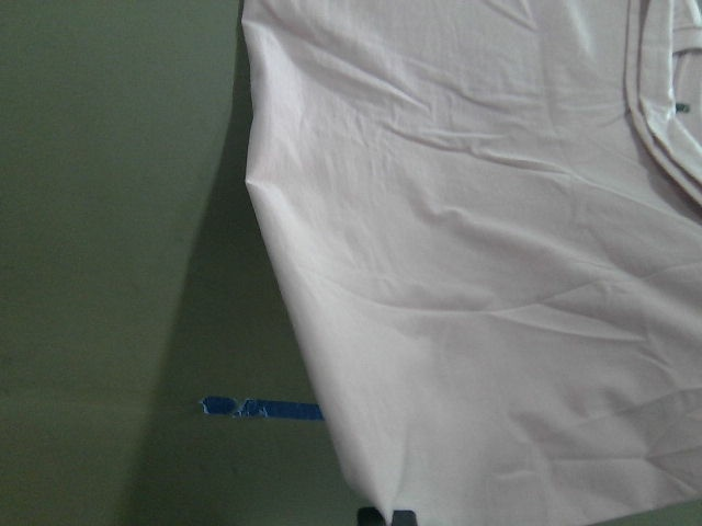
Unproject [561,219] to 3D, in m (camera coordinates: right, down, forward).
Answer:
(0.144, -0.032, 0.350)

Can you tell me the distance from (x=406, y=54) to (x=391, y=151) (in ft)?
0.21

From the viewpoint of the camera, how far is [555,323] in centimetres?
34.4

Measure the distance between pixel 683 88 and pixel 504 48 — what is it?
15.6cm

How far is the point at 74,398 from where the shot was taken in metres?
0.27

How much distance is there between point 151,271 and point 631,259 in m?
0.32

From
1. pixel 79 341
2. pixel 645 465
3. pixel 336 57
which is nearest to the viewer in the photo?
pixel 79 341

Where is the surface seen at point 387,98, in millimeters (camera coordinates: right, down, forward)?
(23, -105, 318)

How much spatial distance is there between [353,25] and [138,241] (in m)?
0.18

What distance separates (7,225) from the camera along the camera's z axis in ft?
0.85

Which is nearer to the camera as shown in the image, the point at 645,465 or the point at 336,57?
the point at 336,57

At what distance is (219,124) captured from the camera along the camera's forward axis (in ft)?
0.95

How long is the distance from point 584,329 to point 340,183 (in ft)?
0.64

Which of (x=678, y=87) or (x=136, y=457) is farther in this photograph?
(x=678, y=87)

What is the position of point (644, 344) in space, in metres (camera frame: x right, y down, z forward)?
(0.207, 0.056, 0.361)

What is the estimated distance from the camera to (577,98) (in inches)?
14.07

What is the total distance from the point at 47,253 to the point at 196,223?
0.08m

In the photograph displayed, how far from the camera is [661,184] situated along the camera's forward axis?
37.9cm

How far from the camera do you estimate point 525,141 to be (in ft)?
1.13

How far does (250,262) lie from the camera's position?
0.29m

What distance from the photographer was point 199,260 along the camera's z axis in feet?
0.93

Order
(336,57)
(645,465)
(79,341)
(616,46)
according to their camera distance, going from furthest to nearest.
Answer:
(616,46) > (645,465) > (336,57) > (79,341)
